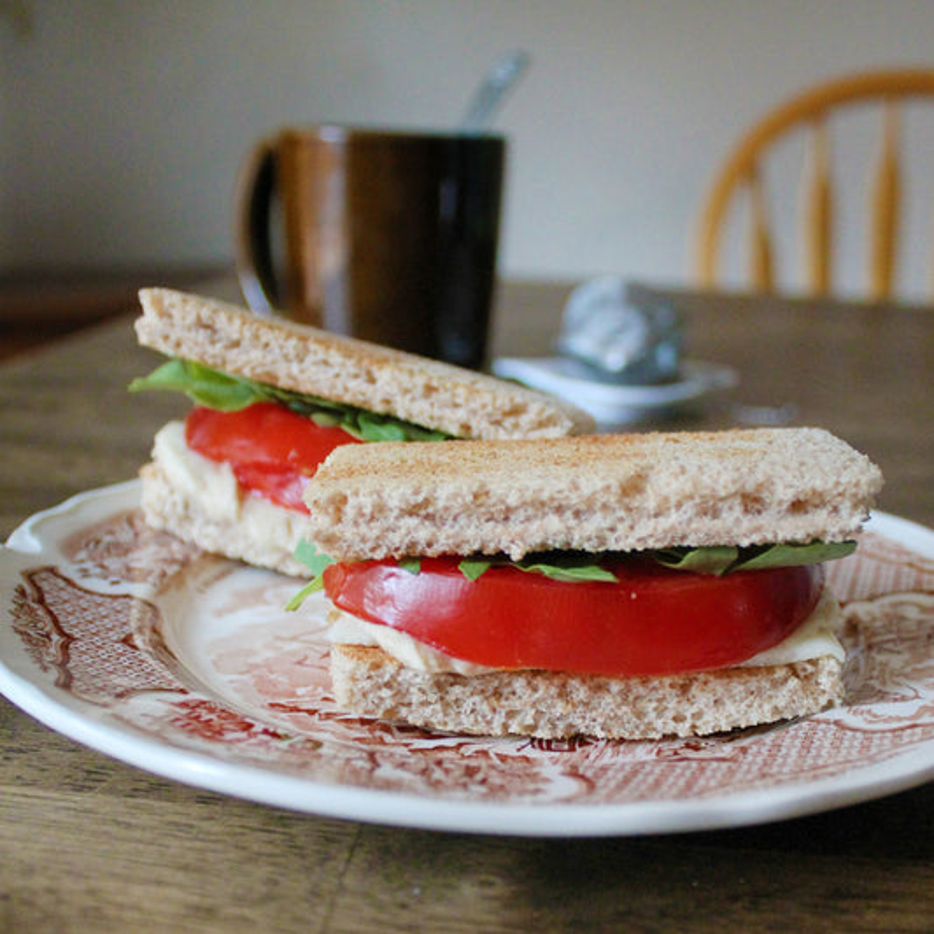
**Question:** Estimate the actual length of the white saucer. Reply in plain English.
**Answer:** Measured end to end, the white saucer is approximately 0.094 m.

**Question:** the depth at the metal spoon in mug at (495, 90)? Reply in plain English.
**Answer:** The z-distance from the camera to the metal spoon in mug at (495, 90) is 0.741 m.

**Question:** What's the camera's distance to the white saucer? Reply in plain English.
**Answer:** The camera sees the white saucer at a depth of 0.690 m.

